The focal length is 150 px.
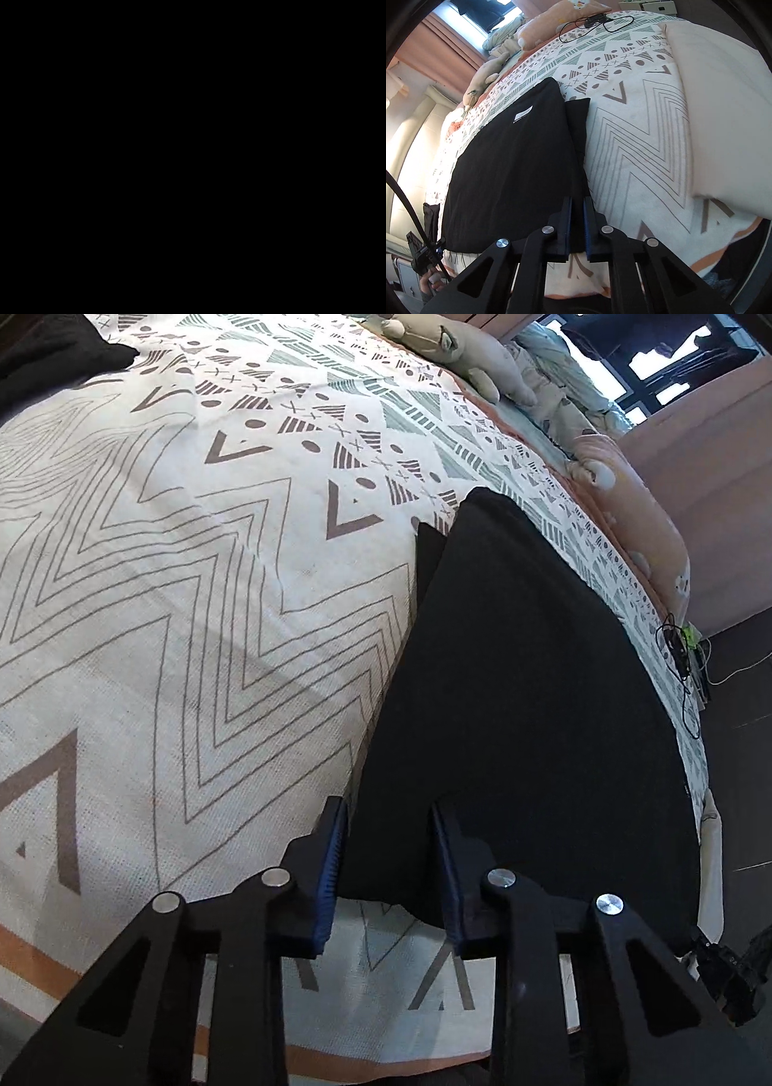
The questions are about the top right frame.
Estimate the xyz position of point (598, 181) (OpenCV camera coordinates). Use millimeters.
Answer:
(21, 16, 146)

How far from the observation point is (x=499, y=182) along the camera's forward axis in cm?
20.3

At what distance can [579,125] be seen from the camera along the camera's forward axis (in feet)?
0.615

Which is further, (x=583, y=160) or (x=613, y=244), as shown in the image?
(x=583, y=160)

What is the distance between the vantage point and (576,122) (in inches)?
7.54

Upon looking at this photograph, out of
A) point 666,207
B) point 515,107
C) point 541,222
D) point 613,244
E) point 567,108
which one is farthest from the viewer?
point 515,107

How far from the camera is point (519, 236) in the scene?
0.497 ft

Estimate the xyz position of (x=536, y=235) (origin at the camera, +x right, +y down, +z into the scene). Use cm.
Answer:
(-2.2, 4.0, 7.6)

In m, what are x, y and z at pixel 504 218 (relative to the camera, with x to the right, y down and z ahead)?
(-0.092, 0.071, 0.171)

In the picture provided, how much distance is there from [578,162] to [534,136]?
86 millimetres

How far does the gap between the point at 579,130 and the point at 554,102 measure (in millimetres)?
82

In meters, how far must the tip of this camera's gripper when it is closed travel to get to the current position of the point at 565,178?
0.035

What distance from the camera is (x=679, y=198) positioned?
0.331ft

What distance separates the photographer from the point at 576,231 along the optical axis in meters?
0.120

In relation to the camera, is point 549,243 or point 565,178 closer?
point 549,243

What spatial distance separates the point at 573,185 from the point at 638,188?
61 mm

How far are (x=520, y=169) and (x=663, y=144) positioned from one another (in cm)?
17.0

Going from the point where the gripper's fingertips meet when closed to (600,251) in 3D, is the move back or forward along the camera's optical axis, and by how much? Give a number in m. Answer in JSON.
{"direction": "back", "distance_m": 0.060}

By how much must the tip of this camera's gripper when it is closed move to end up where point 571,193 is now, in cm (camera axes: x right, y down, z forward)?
(-0.5, -0.9, 1.2)

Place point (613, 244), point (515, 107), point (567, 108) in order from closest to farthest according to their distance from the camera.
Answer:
1. point (613, 244)
2. point (567, 108)
3. point (515, 107)

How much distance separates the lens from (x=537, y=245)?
2.70 inches

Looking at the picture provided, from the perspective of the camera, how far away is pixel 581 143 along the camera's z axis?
0.573ft

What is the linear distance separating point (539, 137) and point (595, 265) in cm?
16.7

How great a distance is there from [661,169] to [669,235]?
0.187 ft

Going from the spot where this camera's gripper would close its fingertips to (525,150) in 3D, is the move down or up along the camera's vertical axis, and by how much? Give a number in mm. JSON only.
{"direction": "up", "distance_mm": 54}

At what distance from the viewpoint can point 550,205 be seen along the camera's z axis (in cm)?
15.1

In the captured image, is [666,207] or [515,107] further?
[515,107]
